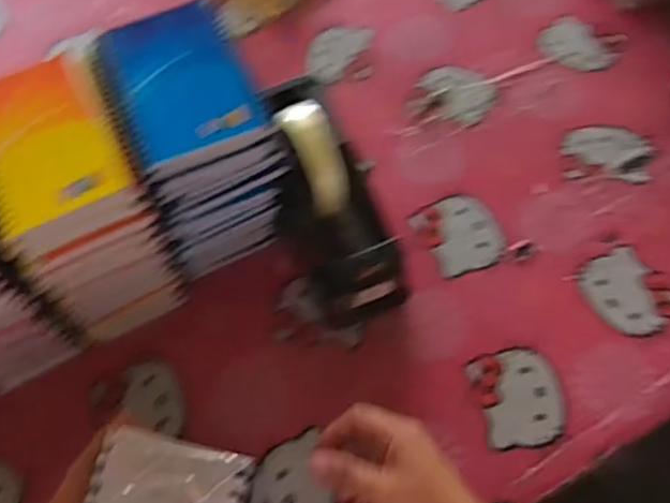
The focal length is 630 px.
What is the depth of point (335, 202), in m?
0.488
